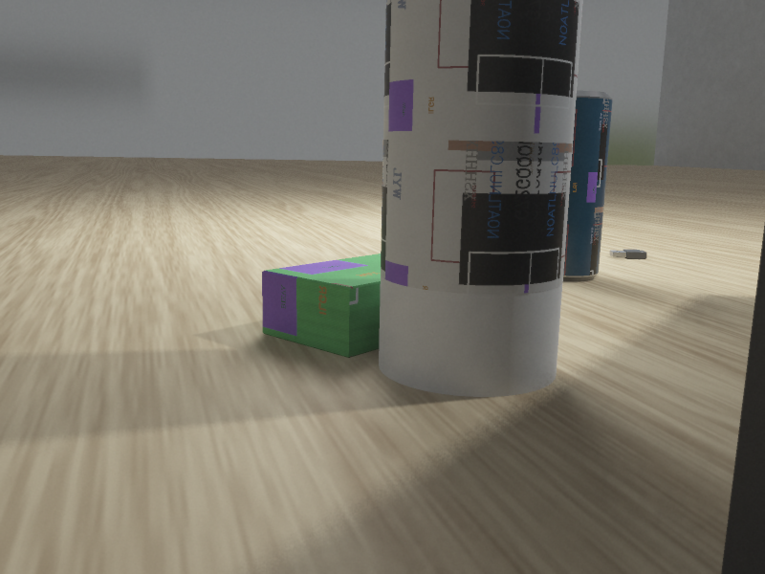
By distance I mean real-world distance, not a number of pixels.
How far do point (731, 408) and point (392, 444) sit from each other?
0.132 meters

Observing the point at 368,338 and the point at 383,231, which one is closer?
the point at 383,231

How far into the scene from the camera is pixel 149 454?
216 millimetres

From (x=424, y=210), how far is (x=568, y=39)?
0.266ft

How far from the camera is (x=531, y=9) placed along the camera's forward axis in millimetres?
248

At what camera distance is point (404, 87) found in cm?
26.6

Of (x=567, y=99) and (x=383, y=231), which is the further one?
(x=383, y=231)

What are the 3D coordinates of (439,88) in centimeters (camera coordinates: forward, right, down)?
(25.6, 2.0, -7.1)

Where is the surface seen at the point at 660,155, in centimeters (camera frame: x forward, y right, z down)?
(556.6, 215.9, -102.2)

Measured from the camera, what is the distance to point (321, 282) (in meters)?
0.324

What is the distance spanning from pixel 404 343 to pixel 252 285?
0.220 meters

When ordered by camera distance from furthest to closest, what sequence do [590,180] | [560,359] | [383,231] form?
[590,180]
[560,359]
[383,231]

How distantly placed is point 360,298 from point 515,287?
0.260ft

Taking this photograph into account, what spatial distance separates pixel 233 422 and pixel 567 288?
0.311m

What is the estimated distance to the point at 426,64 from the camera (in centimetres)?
25.8

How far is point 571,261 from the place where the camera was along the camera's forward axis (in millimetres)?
512

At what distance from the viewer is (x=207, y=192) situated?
4.517ft

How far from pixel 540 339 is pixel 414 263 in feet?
0.189

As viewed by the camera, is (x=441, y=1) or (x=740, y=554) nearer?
(x=740, y=554)

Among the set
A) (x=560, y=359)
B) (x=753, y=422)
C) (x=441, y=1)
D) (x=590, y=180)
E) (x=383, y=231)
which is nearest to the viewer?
(x=753, y=422)

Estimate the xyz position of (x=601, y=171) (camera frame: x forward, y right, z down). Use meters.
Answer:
(0.508, 0.156, -0.082)

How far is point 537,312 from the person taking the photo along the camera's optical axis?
0.901 ft

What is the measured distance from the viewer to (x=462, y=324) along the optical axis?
0.268m
